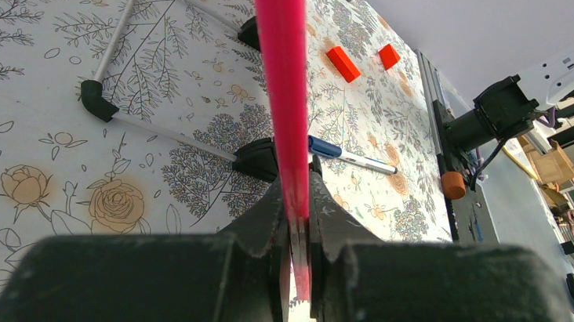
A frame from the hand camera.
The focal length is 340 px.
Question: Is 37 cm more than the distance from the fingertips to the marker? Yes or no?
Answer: yes

